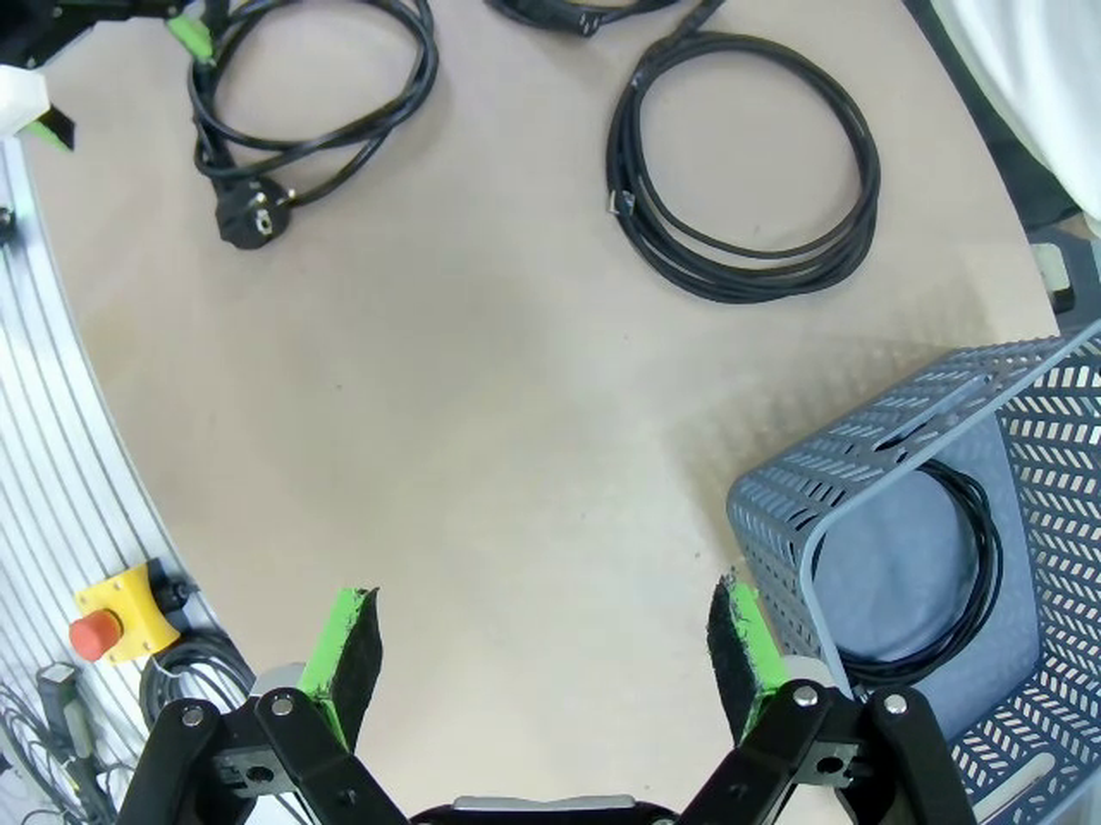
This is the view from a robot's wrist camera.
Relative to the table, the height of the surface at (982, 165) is 0.0 cm.
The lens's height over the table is 33.1 cm.
